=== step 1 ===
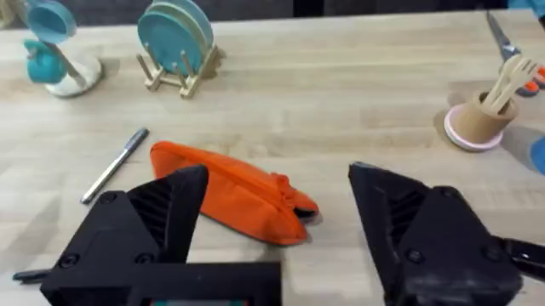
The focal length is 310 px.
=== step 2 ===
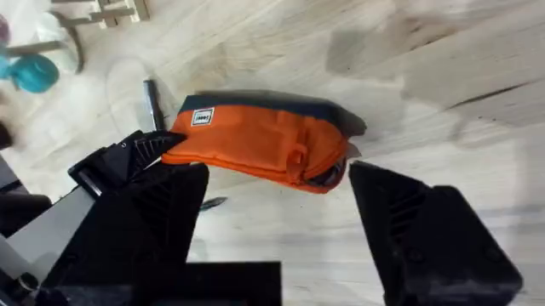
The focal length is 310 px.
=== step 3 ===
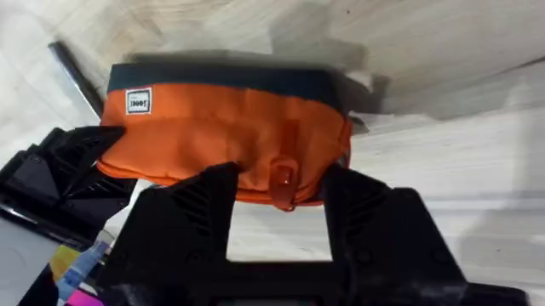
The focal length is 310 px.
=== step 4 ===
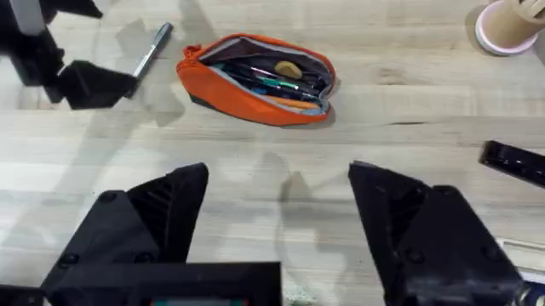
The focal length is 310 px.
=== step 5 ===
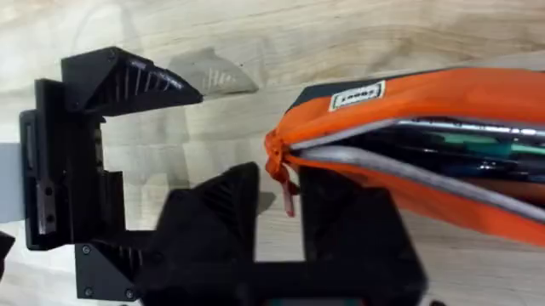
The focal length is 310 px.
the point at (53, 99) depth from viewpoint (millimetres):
220
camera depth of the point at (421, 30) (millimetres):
224
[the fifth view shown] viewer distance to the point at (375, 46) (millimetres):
239
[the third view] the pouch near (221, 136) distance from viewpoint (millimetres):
205
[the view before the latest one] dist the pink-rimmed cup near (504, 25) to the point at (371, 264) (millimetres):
365
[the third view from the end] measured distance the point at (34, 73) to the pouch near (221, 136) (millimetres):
322
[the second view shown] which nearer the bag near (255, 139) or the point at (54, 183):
bag near (255, 139)
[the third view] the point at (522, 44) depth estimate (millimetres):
160
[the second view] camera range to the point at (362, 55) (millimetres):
289
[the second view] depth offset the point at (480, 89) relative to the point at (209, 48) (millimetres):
-117
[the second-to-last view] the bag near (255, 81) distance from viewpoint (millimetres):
454
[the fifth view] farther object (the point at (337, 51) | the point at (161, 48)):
point at (161, 48)
